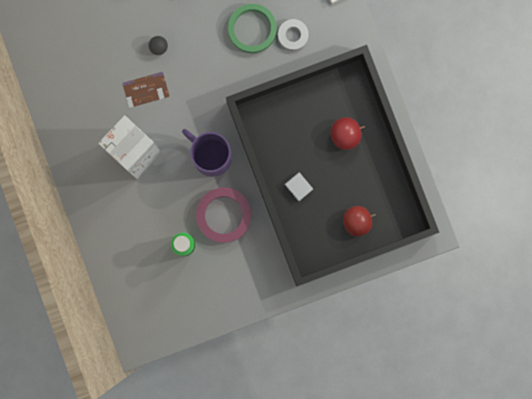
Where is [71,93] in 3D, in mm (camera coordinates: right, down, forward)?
(-397, -216, 2578)

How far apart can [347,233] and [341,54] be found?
0.362 metres

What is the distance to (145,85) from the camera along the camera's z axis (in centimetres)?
258.0

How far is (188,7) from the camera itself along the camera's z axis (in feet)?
8.502

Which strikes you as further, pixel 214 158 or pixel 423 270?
pixel 423 270

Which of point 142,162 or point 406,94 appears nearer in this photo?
point 142,162

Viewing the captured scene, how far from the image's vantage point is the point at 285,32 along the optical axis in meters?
2.570

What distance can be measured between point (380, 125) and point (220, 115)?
32.6 centimetres

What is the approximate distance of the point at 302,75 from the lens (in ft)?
8.230

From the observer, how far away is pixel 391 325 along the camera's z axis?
3294mm

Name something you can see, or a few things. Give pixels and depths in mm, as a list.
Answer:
- mug (209, 153): 2568 mm
- block (298, 186): 2545 mm

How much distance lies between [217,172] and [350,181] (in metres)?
0.279

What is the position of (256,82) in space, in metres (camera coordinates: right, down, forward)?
(-0.020, -0.238, 2.582)

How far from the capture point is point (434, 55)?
334.1 cm

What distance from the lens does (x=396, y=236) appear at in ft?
8.403

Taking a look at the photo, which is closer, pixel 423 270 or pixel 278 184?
pixel 278 184

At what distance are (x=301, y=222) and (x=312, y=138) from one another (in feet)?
0.566

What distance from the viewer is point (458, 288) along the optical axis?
10.832 ft
